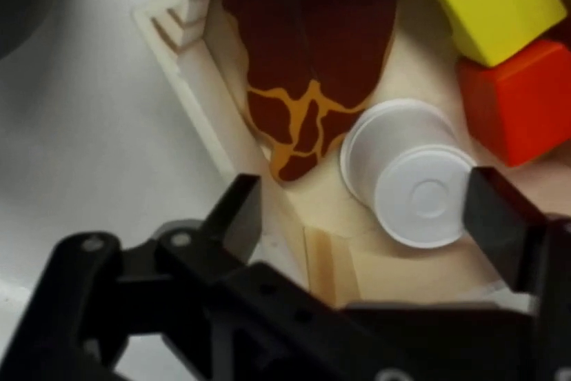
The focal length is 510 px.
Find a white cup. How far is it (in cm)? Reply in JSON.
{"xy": [407, 165], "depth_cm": 16.3}
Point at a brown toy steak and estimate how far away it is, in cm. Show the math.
Location: (312, 21)
Edges: (248, 86), (388, 51)
Size in pixels = √((388 − 248)² + (86 − 51)²) = 144 px
Actual size ≈ 5.2 cm
Depth = focal length × actual size ÷ size in pixels = 510 × 5.2 ÷ 144 = 18.4 cm
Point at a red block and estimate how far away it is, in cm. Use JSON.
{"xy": [536, 99], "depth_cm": 16.0}
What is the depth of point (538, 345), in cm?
7.7
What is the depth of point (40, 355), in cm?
8.1
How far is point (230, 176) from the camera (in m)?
0.156
